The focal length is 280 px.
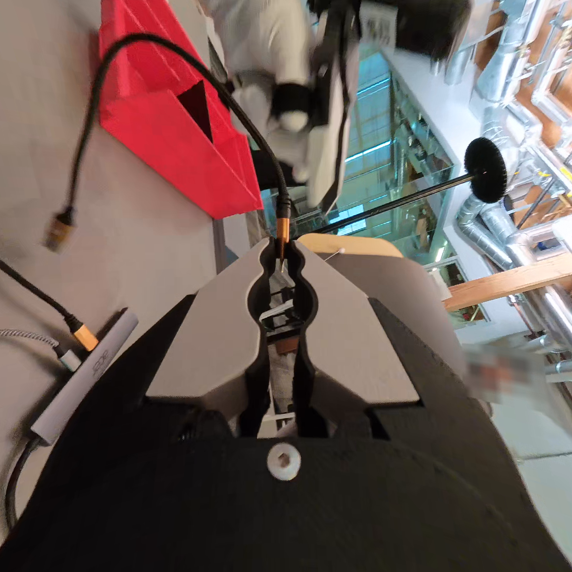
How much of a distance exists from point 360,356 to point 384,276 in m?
0.409

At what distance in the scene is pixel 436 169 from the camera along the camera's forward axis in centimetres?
453.9

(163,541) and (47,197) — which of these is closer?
(163,541)

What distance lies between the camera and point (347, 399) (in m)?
0.067

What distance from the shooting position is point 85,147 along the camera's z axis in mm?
268

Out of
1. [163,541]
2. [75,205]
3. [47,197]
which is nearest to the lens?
[163,541]

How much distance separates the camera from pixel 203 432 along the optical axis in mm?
58

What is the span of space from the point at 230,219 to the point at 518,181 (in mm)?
3797

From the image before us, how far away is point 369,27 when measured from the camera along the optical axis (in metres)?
0.216

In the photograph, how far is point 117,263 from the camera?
0.952 ft

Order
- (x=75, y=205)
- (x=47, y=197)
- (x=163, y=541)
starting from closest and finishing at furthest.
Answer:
(x=163, y=541) < (x=47, y=197) < (x=75, y=205)

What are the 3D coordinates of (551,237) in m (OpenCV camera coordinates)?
(2.529, -0.474, 2.666)

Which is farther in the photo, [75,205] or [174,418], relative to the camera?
[75,205]

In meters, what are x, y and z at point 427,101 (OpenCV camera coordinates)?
(1.762, -2.309, 3.370)

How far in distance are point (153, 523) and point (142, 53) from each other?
1.929 feet

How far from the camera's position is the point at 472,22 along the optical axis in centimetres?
271.0

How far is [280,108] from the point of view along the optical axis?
0.661 feet

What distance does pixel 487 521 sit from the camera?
0.150 feet

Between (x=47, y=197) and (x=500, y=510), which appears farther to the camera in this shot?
(x=47, y=197)

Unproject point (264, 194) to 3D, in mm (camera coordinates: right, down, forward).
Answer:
(-355, -1447, 4265)

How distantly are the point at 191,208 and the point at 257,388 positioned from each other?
46.6 centimetres

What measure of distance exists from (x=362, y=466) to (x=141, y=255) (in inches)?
13.44

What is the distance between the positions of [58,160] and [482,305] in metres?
4.320
